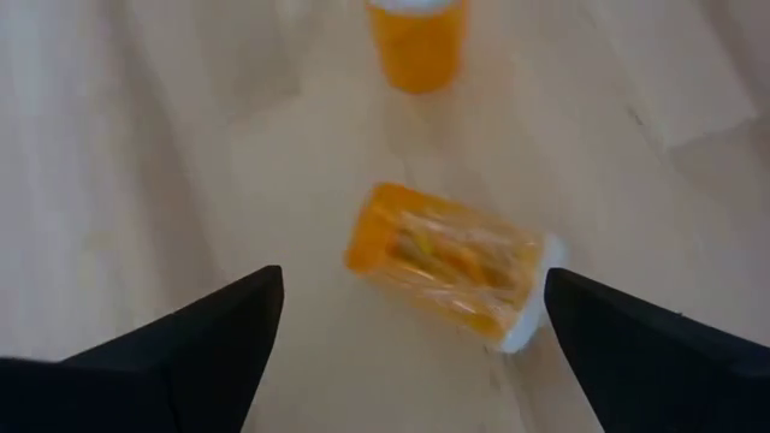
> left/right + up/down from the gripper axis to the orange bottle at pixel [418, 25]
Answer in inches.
0.0 left; 2.8 up
